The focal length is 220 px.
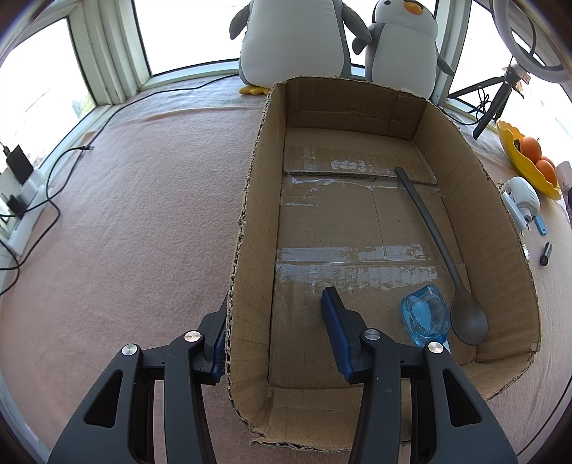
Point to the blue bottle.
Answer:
(425, 316)

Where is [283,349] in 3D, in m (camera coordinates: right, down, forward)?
(0.001, 0.064, 0.114)

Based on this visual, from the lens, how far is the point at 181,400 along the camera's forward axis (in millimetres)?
46

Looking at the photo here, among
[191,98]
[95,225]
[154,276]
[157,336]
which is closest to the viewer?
[157,336]

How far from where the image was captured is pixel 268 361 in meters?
0.111

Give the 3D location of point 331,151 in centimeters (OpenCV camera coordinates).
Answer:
(4.7, -8.4, 19.8)

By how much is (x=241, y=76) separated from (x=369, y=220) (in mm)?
310

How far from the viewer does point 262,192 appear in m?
0.118

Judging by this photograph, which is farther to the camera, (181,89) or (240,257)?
(181,89)

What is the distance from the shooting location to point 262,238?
0.373 feet

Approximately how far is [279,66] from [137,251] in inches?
11.63

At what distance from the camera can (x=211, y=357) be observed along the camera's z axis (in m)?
0.066

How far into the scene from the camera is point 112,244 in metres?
0.156

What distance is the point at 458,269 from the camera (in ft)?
0.440

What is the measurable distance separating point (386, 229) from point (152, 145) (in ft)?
0.926

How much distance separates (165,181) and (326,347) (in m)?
0.201

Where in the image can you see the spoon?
(468, 316)

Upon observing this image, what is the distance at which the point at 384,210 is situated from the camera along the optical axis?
163 mm

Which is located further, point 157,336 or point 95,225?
point 95,225
